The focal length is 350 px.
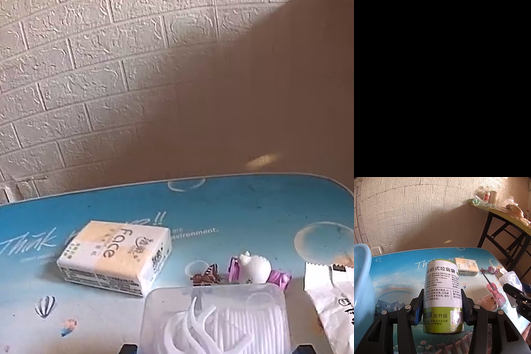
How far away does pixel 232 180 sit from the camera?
30.6 cm

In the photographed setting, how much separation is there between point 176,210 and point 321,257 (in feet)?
0.40

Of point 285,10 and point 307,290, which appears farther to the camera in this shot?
point 285,10

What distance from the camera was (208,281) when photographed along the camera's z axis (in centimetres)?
20.3

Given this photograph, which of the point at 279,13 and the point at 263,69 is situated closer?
the point at 279,13

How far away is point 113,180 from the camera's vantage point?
829 millimetres

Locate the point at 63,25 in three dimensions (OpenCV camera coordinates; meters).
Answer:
(-0.236, -0.326, 0.648)

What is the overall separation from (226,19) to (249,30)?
4.9cm

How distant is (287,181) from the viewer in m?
0.29

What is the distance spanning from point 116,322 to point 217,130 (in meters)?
0.59

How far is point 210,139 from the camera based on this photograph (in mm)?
748

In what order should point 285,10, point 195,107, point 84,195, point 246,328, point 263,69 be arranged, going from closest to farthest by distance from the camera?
1. point 246,328
2. point 84,195
3. point 285,10
4. point 263,69
5. point 195,107

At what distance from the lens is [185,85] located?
2.274 ft

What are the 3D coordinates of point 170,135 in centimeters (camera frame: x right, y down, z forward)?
(-1.4, -9.1, 75.6)

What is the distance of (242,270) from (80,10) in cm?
64.4

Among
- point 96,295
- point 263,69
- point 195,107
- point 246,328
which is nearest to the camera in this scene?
point 246,328

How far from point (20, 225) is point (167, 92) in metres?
0.47

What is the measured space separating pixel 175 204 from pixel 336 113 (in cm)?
53.6

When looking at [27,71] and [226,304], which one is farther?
[27,71]

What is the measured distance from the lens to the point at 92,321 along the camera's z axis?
7.45 inches

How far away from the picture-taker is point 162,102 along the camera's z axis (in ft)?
2.36

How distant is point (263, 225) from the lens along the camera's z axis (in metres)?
0.24

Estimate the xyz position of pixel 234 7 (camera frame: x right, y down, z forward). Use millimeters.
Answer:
(96, -331, 602)
